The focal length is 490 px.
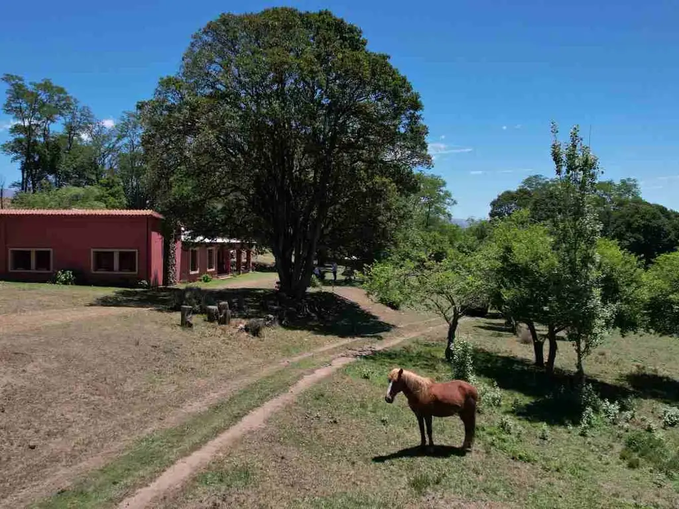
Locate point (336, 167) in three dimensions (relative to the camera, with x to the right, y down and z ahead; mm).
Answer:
(-164, -4799, 27156)

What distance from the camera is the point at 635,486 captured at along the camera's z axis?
9.61 m

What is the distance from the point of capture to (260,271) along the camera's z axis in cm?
5759

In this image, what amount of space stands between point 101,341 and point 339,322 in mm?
15136

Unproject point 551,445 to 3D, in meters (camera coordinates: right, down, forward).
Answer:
(5.12, 4.62, 11.92)

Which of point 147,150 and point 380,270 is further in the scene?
point 147,150

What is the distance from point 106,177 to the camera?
6369 centimetres

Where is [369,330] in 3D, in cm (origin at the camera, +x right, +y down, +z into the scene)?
(162, 407, 2644)

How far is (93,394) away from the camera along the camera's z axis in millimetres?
11016

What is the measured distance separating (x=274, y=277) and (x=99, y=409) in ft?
129

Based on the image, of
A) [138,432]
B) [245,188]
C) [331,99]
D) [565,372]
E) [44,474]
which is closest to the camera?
[44,474]

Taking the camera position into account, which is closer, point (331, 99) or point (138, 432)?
point (138, 432)

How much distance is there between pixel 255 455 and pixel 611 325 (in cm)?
1352

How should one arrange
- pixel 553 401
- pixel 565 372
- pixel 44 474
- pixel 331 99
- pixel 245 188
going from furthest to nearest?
pixel 245 188 → pixel 331 99 → pixel 565 372 → pixel 553 401 → pixel 44 474

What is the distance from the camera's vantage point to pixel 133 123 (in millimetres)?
64062

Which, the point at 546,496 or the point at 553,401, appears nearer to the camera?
the point at 546,496

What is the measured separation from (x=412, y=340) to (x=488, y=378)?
21.7ft

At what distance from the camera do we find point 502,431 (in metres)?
12.2

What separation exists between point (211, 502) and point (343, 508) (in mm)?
1916

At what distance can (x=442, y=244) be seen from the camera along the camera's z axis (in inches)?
1382

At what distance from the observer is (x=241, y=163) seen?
2705 centimetres

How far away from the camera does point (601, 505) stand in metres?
8.27

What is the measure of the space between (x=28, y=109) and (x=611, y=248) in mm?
63761
